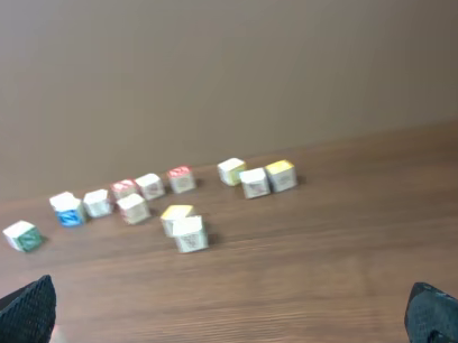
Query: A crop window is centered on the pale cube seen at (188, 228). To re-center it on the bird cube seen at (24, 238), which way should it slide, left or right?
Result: left
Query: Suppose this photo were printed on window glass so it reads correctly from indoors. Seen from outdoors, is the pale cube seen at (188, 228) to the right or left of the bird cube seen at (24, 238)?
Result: left
